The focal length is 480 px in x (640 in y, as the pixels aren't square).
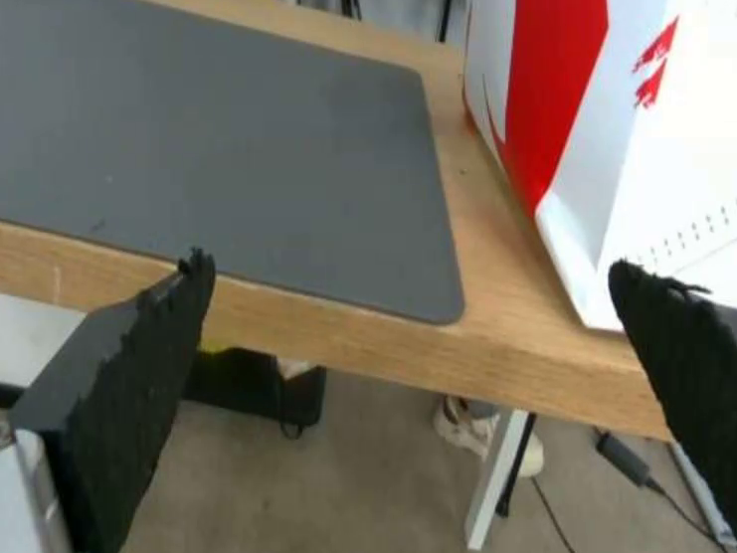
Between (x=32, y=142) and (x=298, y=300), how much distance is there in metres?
0.159

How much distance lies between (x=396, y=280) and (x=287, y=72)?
0.898 feet

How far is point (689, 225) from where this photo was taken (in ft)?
0.585

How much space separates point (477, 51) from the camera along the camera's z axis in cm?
29.2

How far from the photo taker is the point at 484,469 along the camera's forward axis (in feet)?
3.418

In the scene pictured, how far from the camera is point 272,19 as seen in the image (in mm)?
604

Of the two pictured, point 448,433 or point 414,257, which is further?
point 448,433

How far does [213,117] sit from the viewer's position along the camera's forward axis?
1.002ft

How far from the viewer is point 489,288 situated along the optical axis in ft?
0.683

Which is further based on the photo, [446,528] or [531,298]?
[446,528]

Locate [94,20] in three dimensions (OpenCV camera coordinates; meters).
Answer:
(-0.241, -0.169, 0.422)

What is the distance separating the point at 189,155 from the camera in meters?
0.257

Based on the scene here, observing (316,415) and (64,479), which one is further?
(316,415)

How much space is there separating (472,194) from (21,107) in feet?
0.834

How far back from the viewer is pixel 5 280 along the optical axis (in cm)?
19.1

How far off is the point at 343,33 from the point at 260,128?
1.199 ft

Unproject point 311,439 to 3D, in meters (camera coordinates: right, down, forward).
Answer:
(-0.141, 0.302, 1.197)

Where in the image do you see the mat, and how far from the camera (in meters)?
(195,123), 0.291 meters
